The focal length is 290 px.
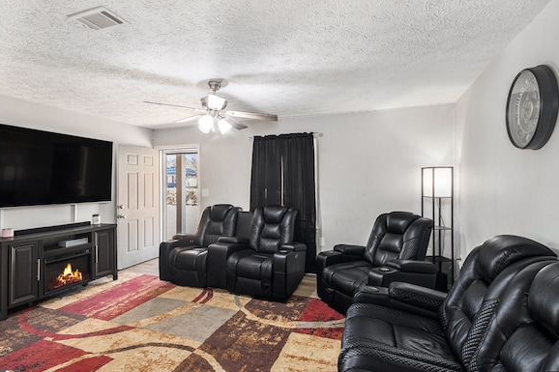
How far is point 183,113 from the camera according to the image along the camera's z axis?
14.9 ft

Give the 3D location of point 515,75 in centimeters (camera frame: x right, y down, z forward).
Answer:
(174, -82, 225)

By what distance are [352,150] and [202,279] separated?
289 centimetres

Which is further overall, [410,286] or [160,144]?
[160,144]

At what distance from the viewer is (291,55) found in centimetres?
250

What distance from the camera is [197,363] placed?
2290mm

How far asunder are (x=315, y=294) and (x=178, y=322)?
1741 millimetres

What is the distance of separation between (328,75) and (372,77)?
0.48 m

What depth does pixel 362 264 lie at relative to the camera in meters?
3.57

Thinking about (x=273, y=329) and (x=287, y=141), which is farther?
(x=287, y=141)

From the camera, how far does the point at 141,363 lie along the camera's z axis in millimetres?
2265

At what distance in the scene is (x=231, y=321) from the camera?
3.04m

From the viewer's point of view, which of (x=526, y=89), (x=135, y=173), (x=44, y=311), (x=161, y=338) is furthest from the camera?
(x=135, y=173)

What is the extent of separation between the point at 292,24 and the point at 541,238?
2114mm

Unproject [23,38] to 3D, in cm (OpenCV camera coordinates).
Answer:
(-189, -109, 209)

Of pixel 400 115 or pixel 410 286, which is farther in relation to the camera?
pixel 400 115

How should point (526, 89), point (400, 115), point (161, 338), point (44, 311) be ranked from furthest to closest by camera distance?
point (400, 115) → point (44, 311) → point (161, 338) → point (526, 89)

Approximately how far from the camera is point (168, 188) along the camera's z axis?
701 cm

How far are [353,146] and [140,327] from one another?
362 centimetres

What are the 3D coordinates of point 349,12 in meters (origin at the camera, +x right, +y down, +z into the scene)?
(0.44, -1.11, 1.89)

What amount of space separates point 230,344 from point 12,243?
2630 millimetres

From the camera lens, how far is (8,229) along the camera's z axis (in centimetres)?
327

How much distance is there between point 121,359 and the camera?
2.31 meters
